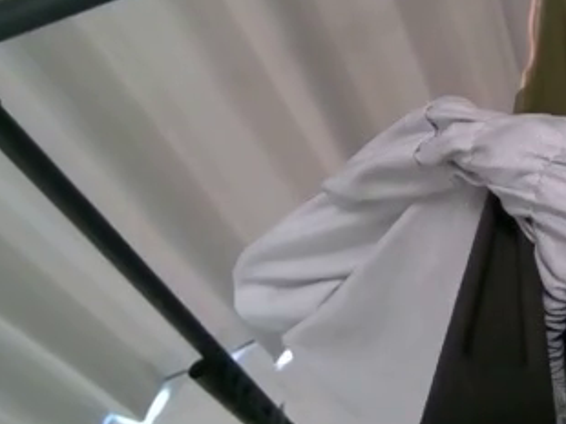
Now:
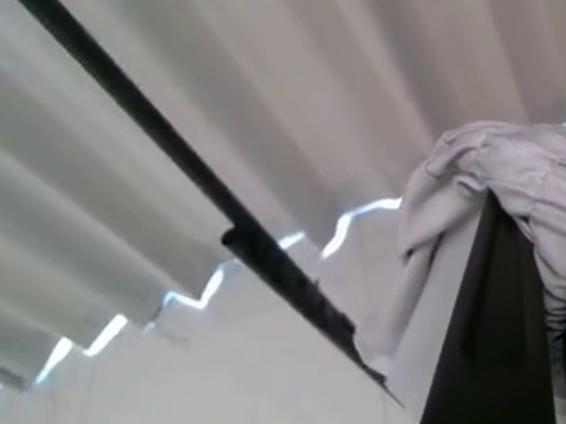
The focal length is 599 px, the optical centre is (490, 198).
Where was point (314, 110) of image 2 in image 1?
[271, 223]
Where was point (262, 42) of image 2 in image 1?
[221, 160]
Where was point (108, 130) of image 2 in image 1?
[56, 250]
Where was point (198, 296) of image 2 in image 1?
[141, 417]
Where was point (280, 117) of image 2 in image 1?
[236, 231]
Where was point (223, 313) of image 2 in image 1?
out of view
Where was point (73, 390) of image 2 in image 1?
out of view
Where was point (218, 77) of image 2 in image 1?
[175, 194]
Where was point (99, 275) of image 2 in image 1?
[32, 402]
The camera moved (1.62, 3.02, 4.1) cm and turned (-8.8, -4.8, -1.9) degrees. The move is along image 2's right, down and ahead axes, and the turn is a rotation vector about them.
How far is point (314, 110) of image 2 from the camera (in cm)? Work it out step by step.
Same point in image 1: (271, 223)
Lens distortion: small
With the camera's turn undone = (271, 223) rotated by (8.8, 4.8, 1.9) degrees = (326, 125)
Parallax in y = 125 − 110 = 15 px
Pixels from centre = 125 − 198 = -73 px
Depth = (focal length × move down − pixels from centre × move ahead) / parallax = (599 × 3.02 − (-73) × 4.1) / 15 = (1808.98 − (-299.3)) / 15 = 2108.28 / 15 = 140.6 cm
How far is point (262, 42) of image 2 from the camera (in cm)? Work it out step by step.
Same point in image 1: (221, 160)
Lens distortion: small
With the camera's turn undone = (221, 160) rotated by (8.8, 4.8, 1.9) degrees = (277, 61)
Parallax in y = 61 − 42 = 19 px
Pixels from centre = 61 − 198 = -137 px
Depth = (focal length × move down − pixels from centre × move ahead) / parallax = (599 × 3.02 − (-137) × 4.1) / 19 = (1808.98 − (-561.7)) / 19 = 2370.68 / 19 = 124.8 cm
